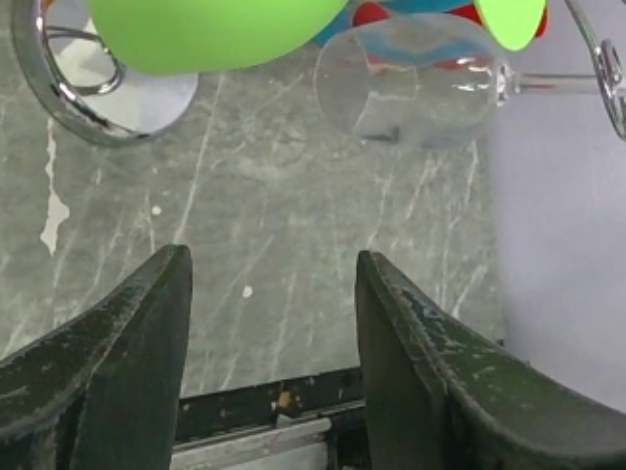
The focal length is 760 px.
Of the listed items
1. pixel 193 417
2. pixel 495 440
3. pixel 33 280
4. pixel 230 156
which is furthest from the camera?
pixel 230 156

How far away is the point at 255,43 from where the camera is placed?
28.0 centimetres

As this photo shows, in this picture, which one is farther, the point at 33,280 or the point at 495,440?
the point at 33,280

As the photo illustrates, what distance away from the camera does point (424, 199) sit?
0.810 meters

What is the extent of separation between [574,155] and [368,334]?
842 mm

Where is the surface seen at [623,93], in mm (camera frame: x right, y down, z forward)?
(119, -54, 289)

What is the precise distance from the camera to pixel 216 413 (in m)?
0.572

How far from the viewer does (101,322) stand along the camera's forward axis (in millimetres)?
103

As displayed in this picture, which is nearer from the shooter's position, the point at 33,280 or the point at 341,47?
the point at 341,47

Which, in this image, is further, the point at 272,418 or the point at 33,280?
the point at 272,418

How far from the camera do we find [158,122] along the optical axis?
51.9 cm

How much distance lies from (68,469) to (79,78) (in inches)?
17.47

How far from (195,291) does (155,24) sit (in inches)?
12.05

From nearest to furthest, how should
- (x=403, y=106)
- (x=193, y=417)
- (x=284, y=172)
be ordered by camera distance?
(x=403, y=106) < (x=193, y=417) < (x=284, y=172)

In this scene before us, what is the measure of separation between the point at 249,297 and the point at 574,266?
474 millimetres

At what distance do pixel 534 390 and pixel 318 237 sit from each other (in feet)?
1.909

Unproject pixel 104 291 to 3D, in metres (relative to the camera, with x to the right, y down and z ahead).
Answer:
(-0.138, 0.037, 0.497)

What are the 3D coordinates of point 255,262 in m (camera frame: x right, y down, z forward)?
(-0.047, 0.022, 0.607)

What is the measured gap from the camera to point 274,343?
2.018ft

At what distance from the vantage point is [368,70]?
35.8 centimetres

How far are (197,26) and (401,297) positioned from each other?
186mm

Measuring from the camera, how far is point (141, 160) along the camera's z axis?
1.731 feet

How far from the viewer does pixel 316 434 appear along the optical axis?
64.7 cm
